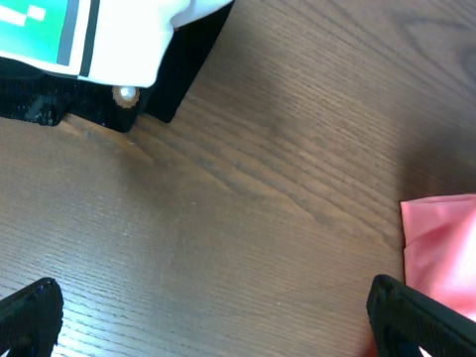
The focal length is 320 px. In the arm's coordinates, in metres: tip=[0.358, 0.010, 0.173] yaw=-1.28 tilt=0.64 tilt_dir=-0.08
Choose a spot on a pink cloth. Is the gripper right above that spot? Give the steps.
Pink cloth: at (465, 239)
Spot straight below the gripper: (150, 245)
Gap right in the image ≈ 0.284 m
Gap up in the image ≈ 0.007 m
Image right, in the arm's axes = (cos(yaw), sin(yaw)) = (cos(-1.28), sin(-1.28)) = (0.287, -0.958)
Image up, in the arm's axes = (-sin(yaw), cos(yaw)) = (0.958, 0.287)
Move = gap right · image right + gap up · image up = 0.284 · (0.287, -0.958) + 0.007 · (0.958, 0.287) = (0.088, -0.270) m
New position = tip + move = (0.358, 0.010) + (0.088, -0.270) = (0.446, -0.260) m
Length of the move = √(0.088² + (-0.270)²) = 0.284 m
Lined up (within 0.02 m)? 0.284 ≥ 0.02, so no
